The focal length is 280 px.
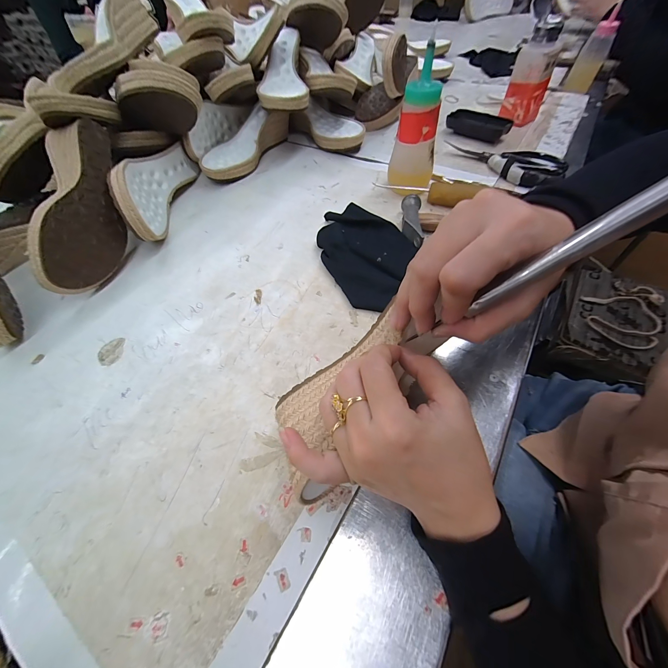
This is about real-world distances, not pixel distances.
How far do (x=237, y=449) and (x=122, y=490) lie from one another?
3.68 inches

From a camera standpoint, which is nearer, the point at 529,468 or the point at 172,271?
the point at 529,468

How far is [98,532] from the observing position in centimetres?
21.1

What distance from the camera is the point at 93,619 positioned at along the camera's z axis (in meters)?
0.18

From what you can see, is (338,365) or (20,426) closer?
(338,365)

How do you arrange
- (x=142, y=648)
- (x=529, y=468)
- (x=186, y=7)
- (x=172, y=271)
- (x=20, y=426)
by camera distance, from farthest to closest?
1. (x=186, y=7)
2. (x=172, y=271)
3. (x=529, y=468)
4. (x=20, y=426)
5. (x=142, y=648)

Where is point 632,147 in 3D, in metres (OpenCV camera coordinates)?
(0.259, -0.162, 0.244)

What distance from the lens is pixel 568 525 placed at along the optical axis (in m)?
0.28

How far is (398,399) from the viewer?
15.5 centimetres

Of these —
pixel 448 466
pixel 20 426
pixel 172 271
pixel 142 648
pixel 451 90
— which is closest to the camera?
pixel 448 466

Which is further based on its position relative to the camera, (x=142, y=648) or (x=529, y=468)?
(x=529, y=468)

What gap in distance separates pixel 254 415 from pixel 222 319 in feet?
0.40

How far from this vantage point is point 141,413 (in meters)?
0.26

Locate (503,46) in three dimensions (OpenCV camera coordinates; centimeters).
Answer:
(50.2, -84.9, 83.2)

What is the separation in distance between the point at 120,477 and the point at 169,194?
1.323 ft

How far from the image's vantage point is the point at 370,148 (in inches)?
20.90

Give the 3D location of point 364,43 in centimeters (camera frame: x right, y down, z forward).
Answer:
(6.8, -65.4, 63.3)

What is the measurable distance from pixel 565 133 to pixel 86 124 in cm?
76.5

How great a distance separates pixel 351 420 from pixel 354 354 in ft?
0.25

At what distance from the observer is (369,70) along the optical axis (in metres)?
0.63

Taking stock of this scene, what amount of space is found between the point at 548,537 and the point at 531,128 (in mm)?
668

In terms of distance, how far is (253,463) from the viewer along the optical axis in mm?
229

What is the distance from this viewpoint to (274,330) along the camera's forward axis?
0.30 m
